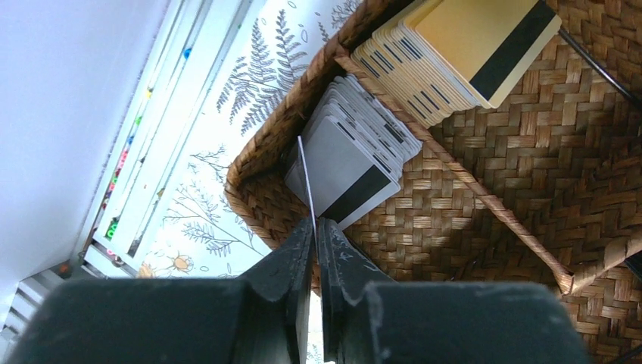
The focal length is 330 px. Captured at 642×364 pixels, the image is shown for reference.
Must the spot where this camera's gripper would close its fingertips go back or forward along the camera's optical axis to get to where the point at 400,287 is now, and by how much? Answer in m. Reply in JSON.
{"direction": "back", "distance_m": 0.116}

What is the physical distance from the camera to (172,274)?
0.294 meters

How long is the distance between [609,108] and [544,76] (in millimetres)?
40

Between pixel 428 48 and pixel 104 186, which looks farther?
pixel 104 186

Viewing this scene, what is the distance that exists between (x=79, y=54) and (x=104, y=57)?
0.019 metres

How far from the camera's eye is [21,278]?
34.1 centimetres

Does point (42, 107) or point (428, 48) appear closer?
point (428, 48)

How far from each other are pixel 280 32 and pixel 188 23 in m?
0.090

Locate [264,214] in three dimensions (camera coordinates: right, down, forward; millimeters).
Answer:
(-32, 16, 178)

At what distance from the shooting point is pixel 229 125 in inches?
9.82

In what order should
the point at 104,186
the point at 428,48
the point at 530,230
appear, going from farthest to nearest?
the point at 104,186
the point at 530,230
the point at 428,48

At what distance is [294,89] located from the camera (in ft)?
0.493

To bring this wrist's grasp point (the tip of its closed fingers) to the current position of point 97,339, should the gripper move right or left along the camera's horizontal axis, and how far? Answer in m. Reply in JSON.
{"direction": "left", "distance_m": 0.019}

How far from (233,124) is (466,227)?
0.185m

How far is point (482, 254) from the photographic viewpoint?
8.68 inches

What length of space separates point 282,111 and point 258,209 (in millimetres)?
56

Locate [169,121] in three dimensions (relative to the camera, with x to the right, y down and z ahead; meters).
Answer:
(-0.134, -0.056, 0.283)

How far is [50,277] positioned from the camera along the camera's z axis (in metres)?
0.355

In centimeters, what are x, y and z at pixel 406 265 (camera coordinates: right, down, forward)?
(6.2, 5.9, 23.7)

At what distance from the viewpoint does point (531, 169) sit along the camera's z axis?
20.4 centimetres

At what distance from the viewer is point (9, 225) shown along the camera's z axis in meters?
0.283

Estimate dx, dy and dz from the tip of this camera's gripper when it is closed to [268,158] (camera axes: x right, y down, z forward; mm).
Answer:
(-29, -34, 39)

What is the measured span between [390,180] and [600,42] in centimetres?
13.8

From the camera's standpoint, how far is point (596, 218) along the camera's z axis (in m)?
0.161

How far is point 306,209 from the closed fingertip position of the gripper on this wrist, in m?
0.062

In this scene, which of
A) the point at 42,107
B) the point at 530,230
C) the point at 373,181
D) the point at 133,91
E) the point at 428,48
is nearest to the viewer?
the point at 428,48

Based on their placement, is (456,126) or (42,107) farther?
(42,107)
